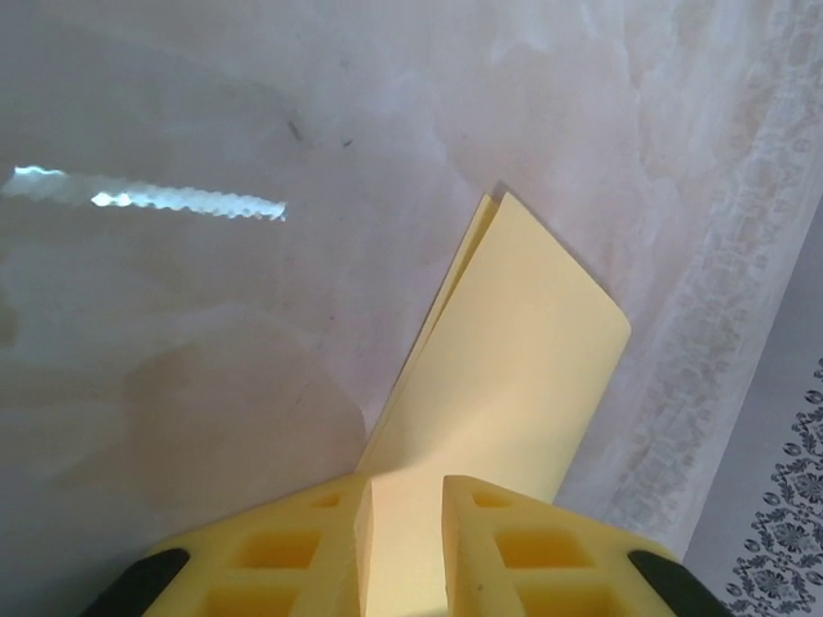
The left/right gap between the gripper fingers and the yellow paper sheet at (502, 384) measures 0.9 inches to the right.
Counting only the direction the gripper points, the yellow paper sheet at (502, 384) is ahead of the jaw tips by 1.2 inches.
